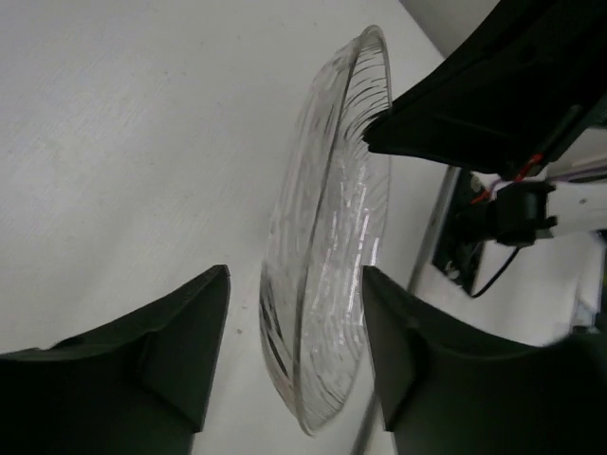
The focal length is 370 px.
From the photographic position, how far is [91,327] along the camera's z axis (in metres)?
0.309

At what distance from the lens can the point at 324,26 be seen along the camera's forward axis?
49.5cm

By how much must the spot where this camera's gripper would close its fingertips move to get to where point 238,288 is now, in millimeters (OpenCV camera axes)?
(-65, 42, 238)

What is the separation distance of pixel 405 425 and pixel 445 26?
2.375 ft

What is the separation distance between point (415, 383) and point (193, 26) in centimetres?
42.4

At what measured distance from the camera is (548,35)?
6.37 inches

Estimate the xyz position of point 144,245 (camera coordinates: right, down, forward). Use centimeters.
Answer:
(-14.8, 1.2, 33.9)

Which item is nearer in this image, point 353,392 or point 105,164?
point 105,164

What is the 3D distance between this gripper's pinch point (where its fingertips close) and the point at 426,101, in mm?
109

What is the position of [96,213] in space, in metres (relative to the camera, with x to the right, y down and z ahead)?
(-0.182, -0.017, 0.319)

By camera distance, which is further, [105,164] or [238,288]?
[238,288]

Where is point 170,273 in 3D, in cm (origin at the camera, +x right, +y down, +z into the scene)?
(-12.8, 3.8, 35.0)

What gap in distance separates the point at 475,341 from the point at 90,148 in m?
0.348

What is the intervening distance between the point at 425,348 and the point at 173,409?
0.062m

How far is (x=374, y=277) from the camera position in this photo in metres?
0.126

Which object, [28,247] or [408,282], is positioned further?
[408,282]

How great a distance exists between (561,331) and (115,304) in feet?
2.879

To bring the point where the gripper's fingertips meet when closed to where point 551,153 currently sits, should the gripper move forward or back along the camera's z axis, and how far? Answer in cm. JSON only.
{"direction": "forward", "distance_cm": 4.7}

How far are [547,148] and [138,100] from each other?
33.5 cm

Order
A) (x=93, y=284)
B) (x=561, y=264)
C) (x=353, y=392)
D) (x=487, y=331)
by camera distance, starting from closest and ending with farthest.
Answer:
(x=93, y=284), (x=353, y=392), (x=487, y=331), (x=561, y=264)

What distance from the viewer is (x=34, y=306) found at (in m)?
0.288

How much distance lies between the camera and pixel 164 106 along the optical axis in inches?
14.24

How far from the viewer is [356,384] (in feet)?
1.529

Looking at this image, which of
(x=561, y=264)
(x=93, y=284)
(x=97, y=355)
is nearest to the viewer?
(x=97, y=355)

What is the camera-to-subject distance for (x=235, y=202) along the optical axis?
15.59 inches

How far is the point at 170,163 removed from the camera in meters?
0.360

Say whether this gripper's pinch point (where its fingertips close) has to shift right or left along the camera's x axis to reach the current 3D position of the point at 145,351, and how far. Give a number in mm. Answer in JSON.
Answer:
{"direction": "left", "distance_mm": 27}
